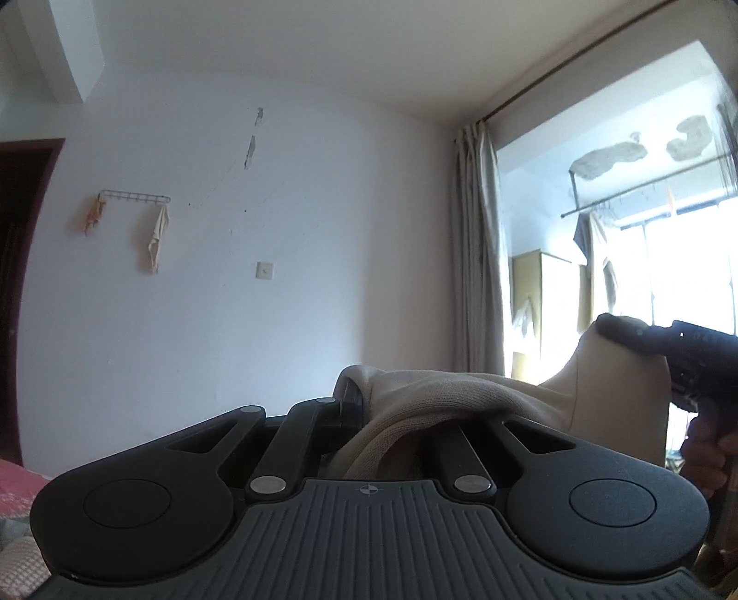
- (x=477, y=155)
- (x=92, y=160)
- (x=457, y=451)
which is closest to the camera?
(x=457, y=451)

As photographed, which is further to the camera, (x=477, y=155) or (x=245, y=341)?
(x=477, y=155)

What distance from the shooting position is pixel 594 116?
1424 millimetres

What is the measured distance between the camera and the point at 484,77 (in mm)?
1702

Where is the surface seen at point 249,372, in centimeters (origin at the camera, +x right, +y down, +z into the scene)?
(-61.3, 34.9, 165.2)

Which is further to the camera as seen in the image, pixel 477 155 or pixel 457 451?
pixel 477 155

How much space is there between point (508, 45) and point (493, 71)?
249 millimetres

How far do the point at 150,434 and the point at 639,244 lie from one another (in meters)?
3.922

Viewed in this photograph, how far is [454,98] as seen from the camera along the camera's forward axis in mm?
1954

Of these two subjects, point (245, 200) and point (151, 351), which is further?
point (245, 200)

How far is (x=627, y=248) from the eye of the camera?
8.168 feet

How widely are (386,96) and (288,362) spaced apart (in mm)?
1777

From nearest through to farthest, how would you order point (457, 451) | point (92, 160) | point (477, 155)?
point (457, 451) → point (92, 160) → point (477, 155)

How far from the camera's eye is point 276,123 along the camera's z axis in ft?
6.033

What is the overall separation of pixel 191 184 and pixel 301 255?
2.425 ft

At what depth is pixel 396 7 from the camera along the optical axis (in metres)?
1.270

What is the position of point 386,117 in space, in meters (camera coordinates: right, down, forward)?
(0.107, -1.279, 2.140)

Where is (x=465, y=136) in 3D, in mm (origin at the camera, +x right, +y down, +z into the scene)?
(653, -1156, 2137)

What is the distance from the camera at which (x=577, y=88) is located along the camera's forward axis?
135.3cm

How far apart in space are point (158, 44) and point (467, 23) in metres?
1.816

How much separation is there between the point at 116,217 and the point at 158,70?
3.473ft

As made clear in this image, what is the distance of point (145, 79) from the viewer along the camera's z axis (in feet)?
4.942

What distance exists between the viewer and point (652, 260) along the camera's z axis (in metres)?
2.364
